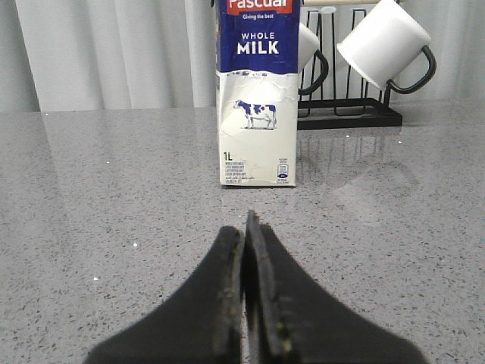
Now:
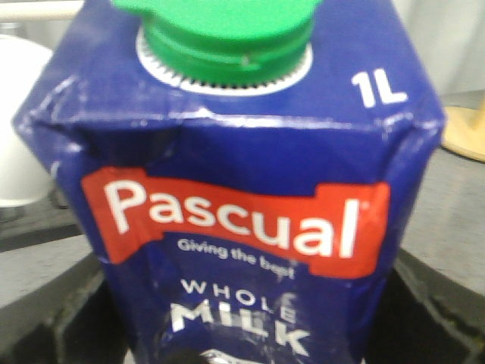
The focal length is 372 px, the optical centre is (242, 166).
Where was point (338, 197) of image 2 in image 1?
out of view
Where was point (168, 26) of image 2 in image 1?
out of view
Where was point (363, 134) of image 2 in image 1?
out of view
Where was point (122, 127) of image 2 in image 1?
out of view
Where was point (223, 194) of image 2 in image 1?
out of view
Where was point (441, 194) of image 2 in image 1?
out of view
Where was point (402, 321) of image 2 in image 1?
on the gripper
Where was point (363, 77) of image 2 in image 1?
out of view
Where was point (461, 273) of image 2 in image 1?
out of view
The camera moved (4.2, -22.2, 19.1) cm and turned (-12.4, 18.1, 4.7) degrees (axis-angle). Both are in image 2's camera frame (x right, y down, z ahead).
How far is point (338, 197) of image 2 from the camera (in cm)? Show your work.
Same point in image 1: out of view, so can't triangulate
Estimated depth ≈ 6.0 cm
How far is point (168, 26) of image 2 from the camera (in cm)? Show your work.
Same point in image 1: out of view, so can't triangulate
Estimated depth ≈ 5.6 cm
